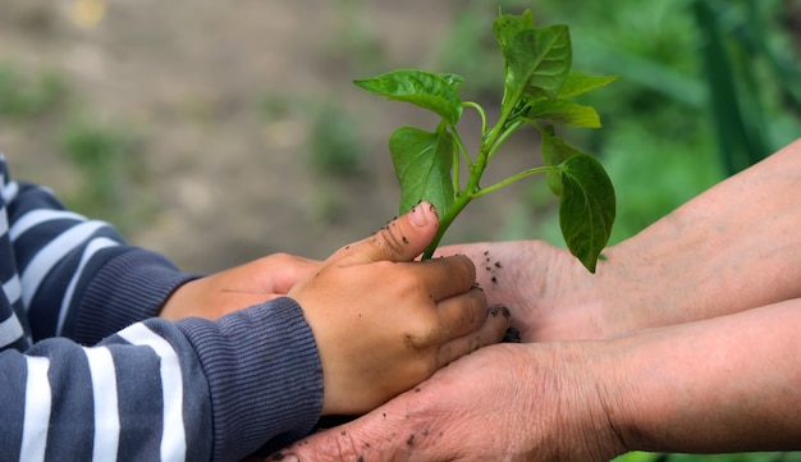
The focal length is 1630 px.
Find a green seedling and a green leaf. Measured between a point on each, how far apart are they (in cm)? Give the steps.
Green seedling: at (518, 108), depth ≈ 76.3 cm
Green leaf: at (586, 207), depth ≈ 73.6 cm
Difference in the image plane ≈ 5.5 cm
Depth difference = 76.3 - 73.6 = 2.7 cm
Distance = √(difference in the image plane² + depth difference²) = √(5.5² + 2.7²) = 6.1 cm
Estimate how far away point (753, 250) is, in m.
0.844
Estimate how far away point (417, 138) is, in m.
0.770
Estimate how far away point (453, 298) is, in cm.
78.1
